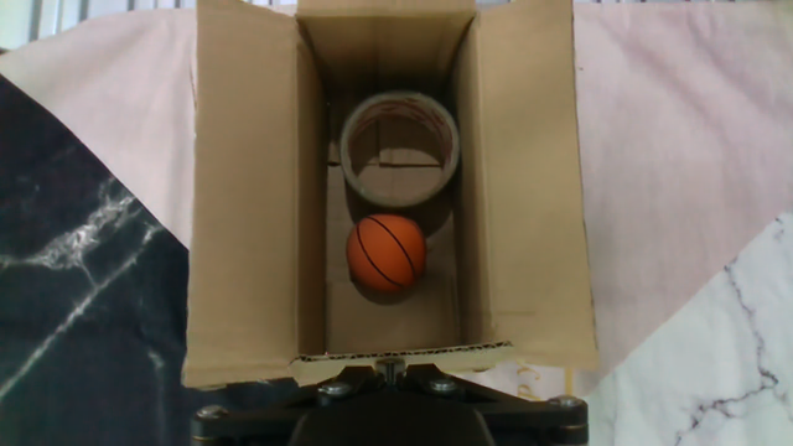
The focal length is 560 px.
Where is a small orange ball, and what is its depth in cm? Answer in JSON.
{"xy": [387, 243], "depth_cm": 39.5}
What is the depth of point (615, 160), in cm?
47.0
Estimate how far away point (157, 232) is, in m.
0.450
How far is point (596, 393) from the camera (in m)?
0.441
